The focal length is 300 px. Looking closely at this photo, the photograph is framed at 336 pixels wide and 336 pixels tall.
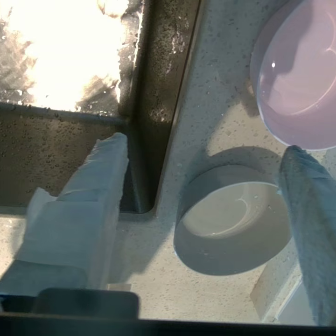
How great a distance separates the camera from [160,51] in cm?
34.0

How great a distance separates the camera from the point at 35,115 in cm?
45.1

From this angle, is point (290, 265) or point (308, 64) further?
point (290, 265)

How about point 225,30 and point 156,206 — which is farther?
point 156,206

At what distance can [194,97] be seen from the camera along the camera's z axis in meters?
0.251

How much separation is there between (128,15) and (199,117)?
0.780 ft

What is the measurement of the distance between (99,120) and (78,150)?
3.37 inches

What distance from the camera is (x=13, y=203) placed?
31.2 centimetres

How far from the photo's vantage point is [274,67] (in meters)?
0.245

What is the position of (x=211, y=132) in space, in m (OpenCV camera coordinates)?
(0.039, -0.032, 0.270)

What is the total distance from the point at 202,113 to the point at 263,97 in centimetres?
5.4

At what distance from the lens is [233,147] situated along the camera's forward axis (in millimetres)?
282

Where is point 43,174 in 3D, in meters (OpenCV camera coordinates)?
(-0.147, 0.008, 0.356)

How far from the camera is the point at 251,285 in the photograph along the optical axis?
15.99 inches

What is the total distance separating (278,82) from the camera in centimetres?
25.2

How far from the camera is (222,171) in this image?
0.278 m

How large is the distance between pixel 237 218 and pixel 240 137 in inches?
3.85

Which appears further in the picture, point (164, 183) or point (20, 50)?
point (20, 50)

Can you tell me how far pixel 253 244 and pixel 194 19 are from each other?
0.748 ft

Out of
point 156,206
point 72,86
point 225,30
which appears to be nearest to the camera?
point 225,30

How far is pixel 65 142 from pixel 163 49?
0.610ft

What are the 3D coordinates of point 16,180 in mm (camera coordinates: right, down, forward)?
(-170, 14, 339)

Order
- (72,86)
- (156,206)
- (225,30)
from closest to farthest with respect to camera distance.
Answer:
(225,30)
(156,206)
(72,86)
